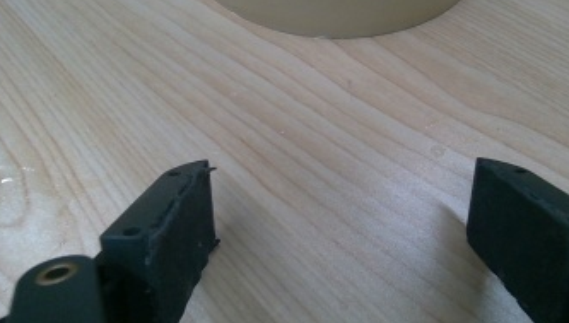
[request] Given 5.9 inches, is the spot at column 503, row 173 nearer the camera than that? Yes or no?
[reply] yes
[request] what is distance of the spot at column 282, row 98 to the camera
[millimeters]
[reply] Approximately 129 millimeters.
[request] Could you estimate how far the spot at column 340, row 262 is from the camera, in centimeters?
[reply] Its depth is about 10.1 centimeters.
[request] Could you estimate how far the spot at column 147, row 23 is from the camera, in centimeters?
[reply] About 15.1 centimeters.
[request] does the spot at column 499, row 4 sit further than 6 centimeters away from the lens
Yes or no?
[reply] yes
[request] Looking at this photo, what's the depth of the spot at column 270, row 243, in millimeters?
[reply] Approximately 105 millimeters.
